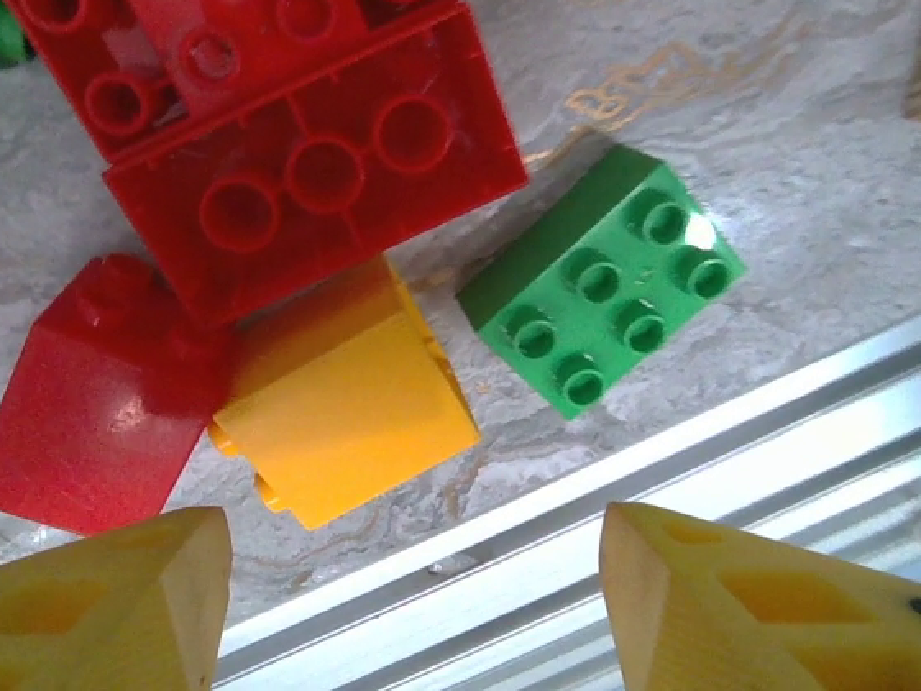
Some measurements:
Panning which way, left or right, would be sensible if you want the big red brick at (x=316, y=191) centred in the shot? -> Left
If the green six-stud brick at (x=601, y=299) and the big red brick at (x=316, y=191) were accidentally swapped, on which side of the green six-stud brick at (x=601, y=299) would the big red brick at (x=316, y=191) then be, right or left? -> Right
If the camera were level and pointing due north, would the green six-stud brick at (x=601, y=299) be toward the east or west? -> East
